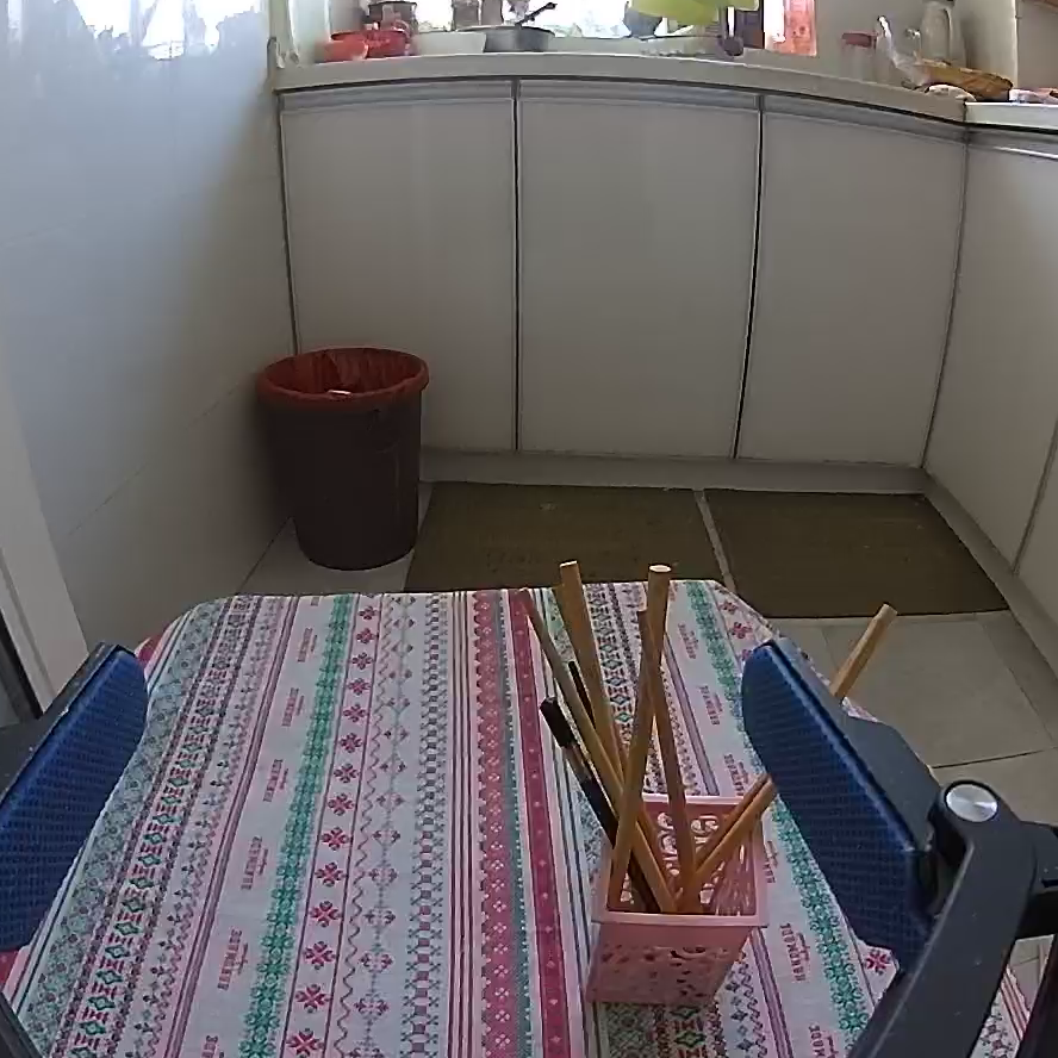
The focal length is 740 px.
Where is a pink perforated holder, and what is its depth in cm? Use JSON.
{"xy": [673, 931], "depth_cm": 25.8}
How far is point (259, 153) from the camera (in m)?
1.111
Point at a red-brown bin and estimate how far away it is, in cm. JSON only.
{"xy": [344, 453], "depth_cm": 109.2}
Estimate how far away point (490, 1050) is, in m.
0.283
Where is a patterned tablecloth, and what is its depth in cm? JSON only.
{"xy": [328, 859], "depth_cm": 40.3}
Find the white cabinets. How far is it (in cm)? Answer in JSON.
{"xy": [628, 262], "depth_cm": 119.2}
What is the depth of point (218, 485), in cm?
105.1
